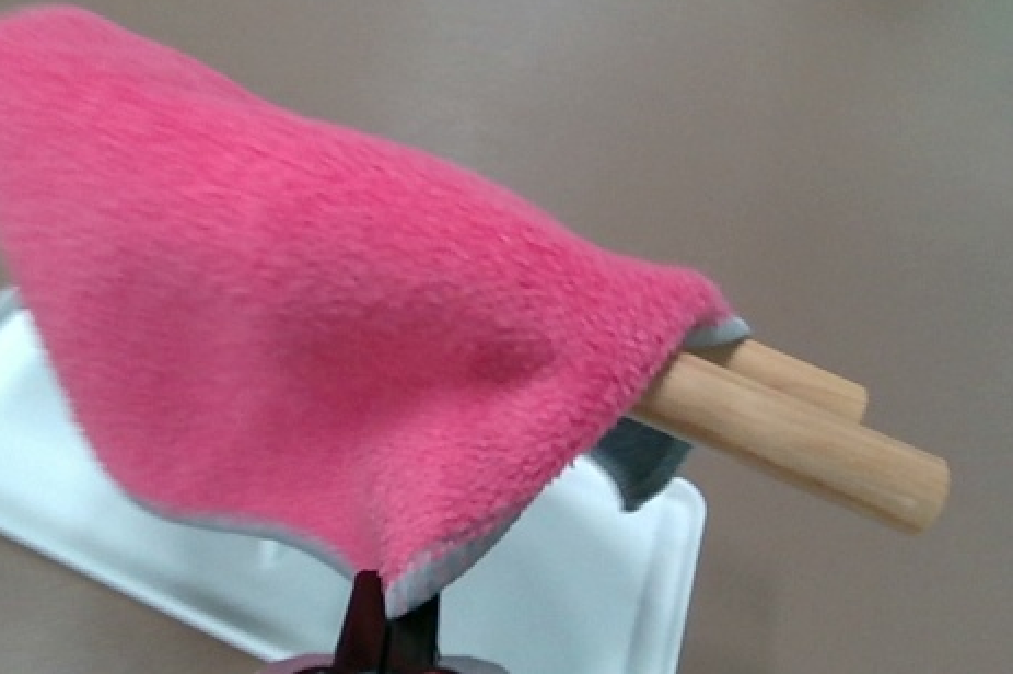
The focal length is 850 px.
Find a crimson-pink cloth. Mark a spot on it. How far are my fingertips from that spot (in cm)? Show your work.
Where the fingertips would meet: at (395, 621), depth ≈ 16.4 cm
Crimson-pink cloth: at (322, 340), depth ≈ 14.0 cm
Forward = object depth - fingertip depth = 14.0 - 16.4 = -2.4 cm
Right of the fingertips ≈ -1.1 cm
Down from the fingertips ≈ -5.6 cm
Total distance = √(forward² + right² + down²) = √((-2.4)² + (-1.1)² + (-5.6)²) = 6.2 cm
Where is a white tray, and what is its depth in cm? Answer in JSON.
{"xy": [580, 598], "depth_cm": 25.3}
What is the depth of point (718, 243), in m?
0.380
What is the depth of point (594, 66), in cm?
45.9
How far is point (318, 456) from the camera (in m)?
0.150
